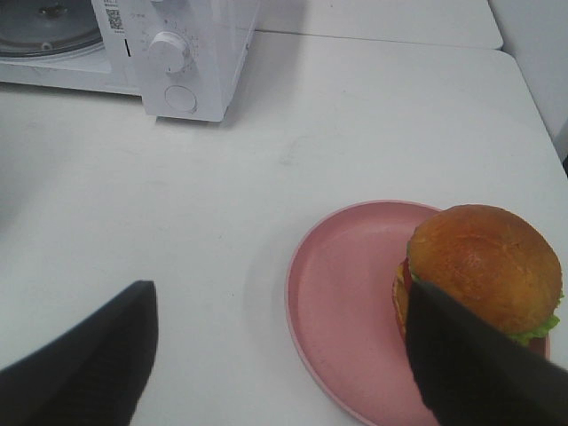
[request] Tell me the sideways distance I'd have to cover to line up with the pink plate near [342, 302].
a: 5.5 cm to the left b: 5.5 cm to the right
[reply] b
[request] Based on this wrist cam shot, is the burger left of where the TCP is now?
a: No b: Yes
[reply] a
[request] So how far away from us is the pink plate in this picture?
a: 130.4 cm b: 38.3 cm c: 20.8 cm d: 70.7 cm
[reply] b
